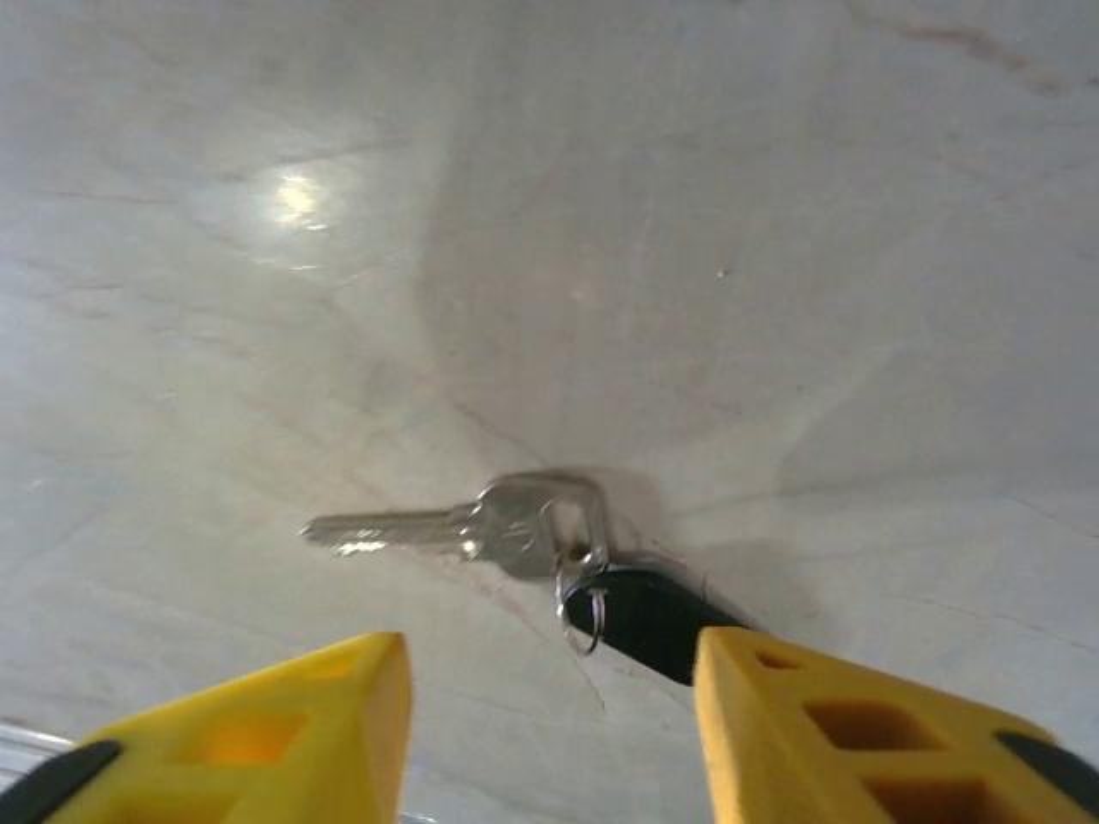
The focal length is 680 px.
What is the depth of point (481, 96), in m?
0.07
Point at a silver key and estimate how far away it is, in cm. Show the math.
Location: (509, 527)
Edges: (306, 525), (608, 525)
Size in the image = 608 - 306 = 302 px
Actual size ~ 5.3 cm
Distance = focal length * actual size / size in the image = 680 * 5.3 / 302 = 11.9 cm
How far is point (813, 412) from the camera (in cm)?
9.3
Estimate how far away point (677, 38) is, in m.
0.06
